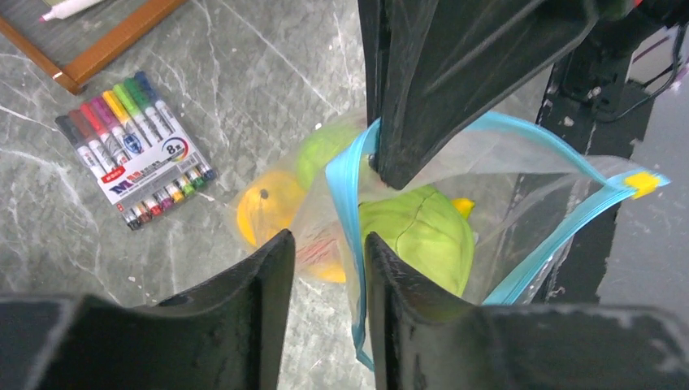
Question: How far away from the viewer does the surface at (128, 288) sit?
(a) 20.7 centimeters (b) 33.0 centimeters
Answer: (b) 33.0 centimeters

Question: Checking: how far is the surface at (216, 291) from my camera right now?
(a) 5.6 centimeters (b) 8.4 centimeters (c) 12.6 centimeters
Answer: (b) 8.4 centimeters

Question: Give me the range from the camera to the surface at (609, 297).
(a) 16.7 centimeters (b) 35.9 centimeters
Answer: (b) 35.9 centimeters

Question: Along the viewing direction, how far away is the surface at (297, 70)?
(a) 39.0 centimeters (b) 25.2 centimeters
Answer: (a) 39.0 centimeters

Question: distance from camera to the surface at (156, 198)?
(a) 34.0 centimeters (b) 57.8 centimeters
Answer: (a) 34.0 centimeters

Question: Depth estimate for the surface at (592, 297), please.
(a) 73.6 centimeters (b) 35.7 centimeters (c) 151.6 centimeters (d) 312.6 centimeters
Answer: (b) 35.7 centimeters

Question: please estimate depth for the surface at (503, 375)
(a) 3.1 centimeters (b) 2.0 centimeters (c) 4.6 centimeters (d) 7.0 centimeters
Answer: (a) 3.1 centimeters

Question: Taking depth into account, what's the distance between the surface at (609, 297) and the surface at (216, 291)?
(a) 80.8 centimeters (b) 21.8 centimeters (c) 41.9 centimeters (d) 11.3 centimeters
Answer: (c) 41.9 centimeters

